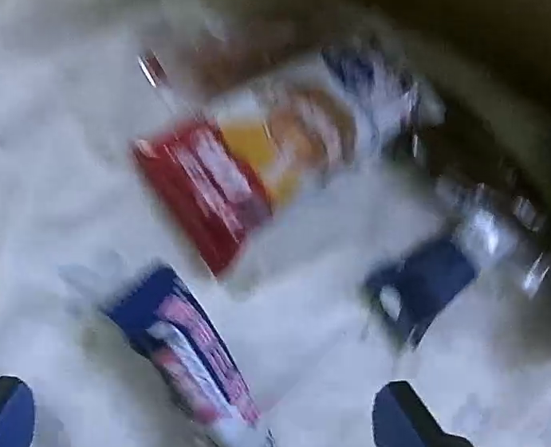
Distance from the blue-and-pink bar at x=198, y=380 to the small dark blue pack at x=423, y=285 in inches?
Approx. 3.4 inches.
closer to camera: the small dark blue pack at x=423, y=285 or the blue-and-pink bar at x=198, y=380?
The blue-and-pink bar.
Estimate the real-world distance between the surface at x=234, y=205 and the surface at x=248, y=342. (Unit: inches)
Approx. 1.5 inches.
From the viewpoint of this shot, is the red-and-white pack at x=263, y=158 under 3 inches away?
Nope.
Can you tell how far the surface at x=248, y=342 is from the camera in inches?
Approx. 5.4 inches.
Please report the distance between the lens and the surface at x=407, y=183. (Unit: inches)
Approx. 6.7 inches.
